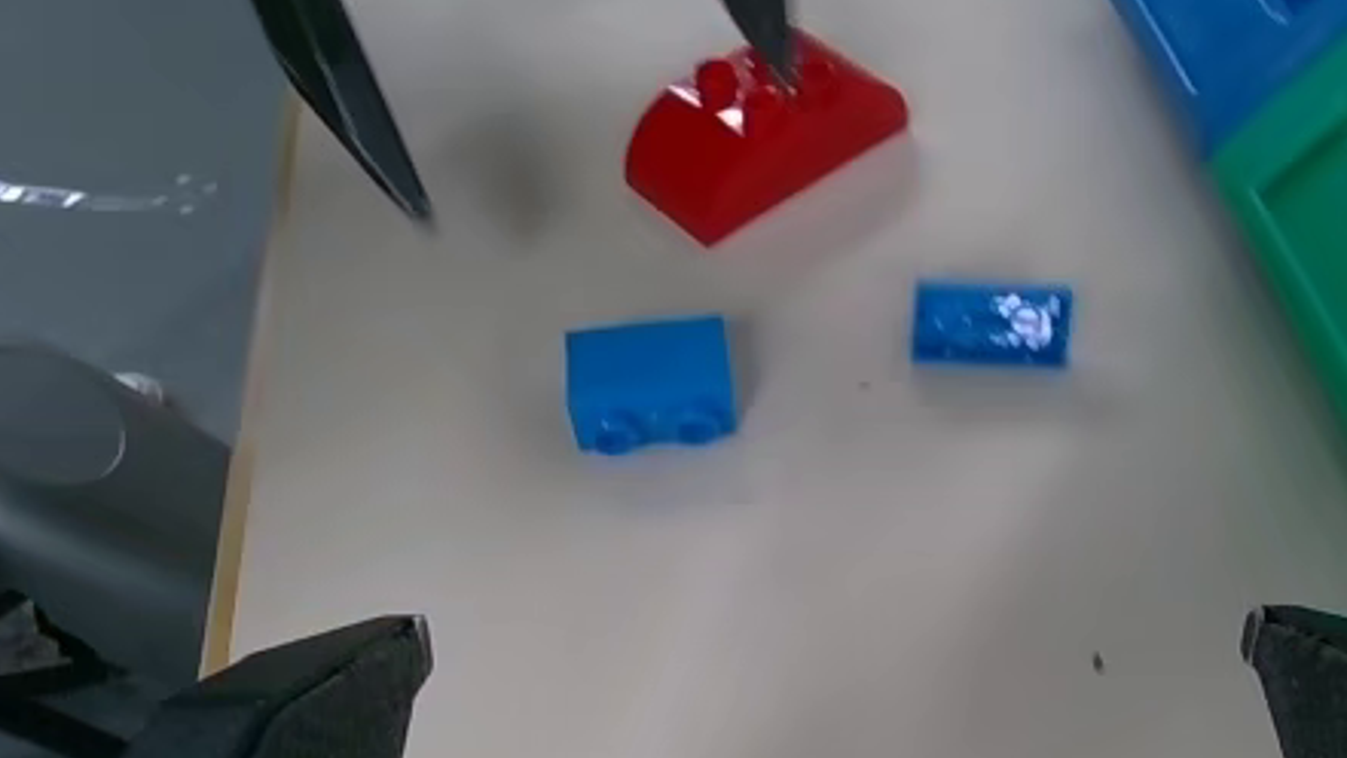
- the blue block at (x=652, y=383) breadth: 0.031m
